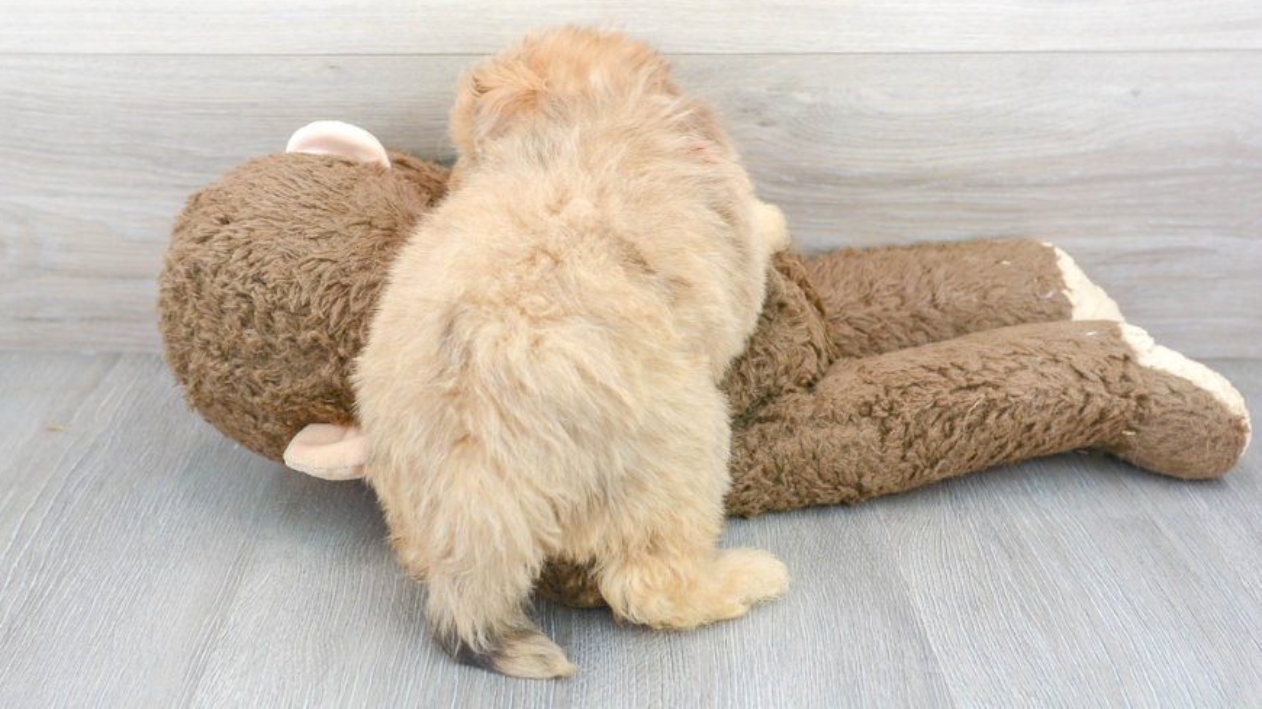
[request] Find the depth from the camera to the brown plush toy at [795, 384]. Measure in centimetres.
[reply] It's 60.9 centimetres away.
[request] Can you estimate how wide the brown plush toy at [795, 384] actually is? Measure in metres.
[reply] About 0.176 metres across.
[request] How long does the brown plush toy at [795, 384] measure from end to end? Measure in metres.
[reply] That's around 0.490 metres.
